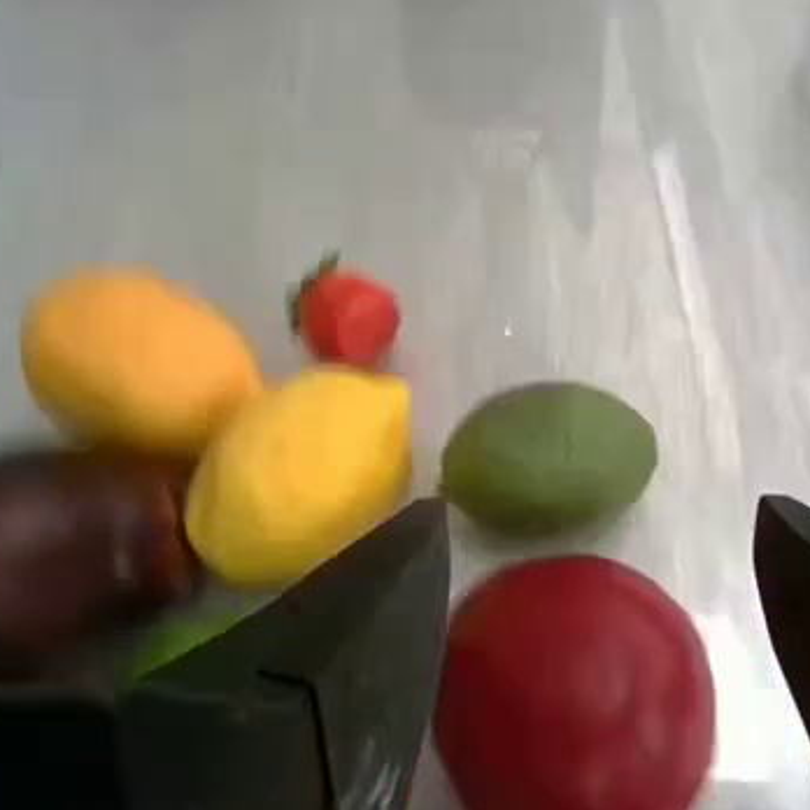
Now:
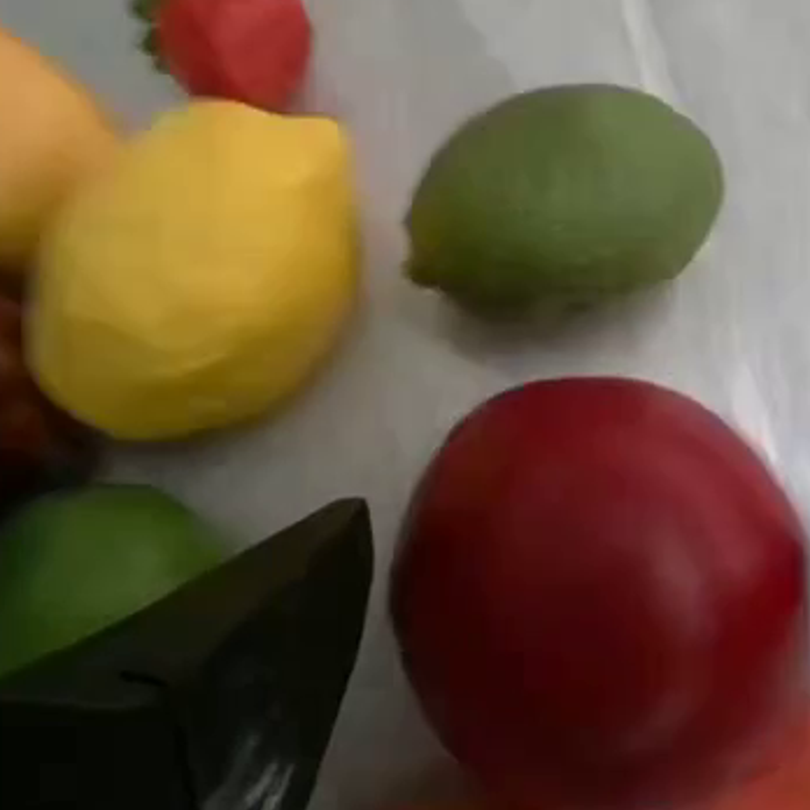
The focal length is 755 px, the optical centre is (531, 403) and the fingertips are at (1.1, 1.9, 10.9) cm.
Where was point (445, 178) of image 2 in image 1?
[469, 436]
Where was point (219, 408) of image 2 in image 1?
[301, 566]
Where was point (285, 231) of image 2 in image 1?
[364, 457]
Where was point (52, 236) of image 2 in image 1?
[216, 442]
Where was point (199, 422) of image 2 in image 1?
[285, 574]
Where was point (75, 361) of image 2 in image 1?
[217, 526]
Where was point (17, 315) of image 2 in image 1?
[183, 491]
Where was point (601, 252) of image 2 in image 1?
[569, 492]
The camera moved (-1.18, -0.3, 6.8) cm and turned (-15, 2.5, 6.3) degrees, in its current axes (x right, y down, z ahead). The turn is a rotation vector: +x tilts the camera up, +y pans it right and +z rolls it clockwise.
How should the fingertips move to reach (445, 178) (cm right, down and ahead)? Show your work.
Match in image 1: (469, 436)
Lens distortion: small
Corrected for the turn = (469, 436) rotated by (15, -2.5, -6.3) degrees = (427, 244)
Disparity in y = 244 - 178 = 66 px
Pixels from centre = 244 - 403 = -159 px
Depth = (focal length * move down - pixels from centre * move ahead) / disparity = (755 * (-0.3) - (-159) * 6.8) / 66 = (-226.5 - (-1081.2)) / 66 = 854.7 / 66 = 13.0 cm
Right of the camera = (x - centre x) * depth / focal length = (445 - 531) * 13.0 / 755 = -1.5 cm
Down from the camera = (y - centre y) * depth / focal length = (178 - 403) * 13.0 / 755 = -3.9 cm
From the fingertips = (right, down, depth) - fingertips = (-1.5, -3.9, 13.0) - (1.1, 1.9, 10.9) = (-2.6, -5.8, 2.1) cm
Between the fingers? no
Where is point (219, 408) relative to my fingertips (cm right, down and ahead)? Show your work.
Match in image 1: (301, 566)
Lens distortion: small
Corrected for the turn = (301, 566) rotated by (15, -2.5, -6.3) degrees = (279, 393)
Disparity in x = 279 - 219 = 60 px
Pixels from centre = 279 - 531 = -252 px
Depth = (focal length * move right - pixels from centre * move ahead) / disparity = (755 * (-1.18) - (-252) * 6.8) / 60 = (-890.9 - (-1713.6)) / 60 = 822.7 / 60 = 13.7 cm
Right of the camera = (x - centre x) * depth / focal length = (219 - 531) * 13.7 / 755 = -5.7 cm
Down from the camera = (y - centre y) * depth / focal length = (408 - 403) * 13.7 / 755 = 0.1 cm
From the fingertips = (right, down, depth) - fingertips = (-5.7, 0.1, 13.7) - (1.1, 1.9, 10.9) = (-6.8, -1.8, 2.8) cm
Between the fingers? no
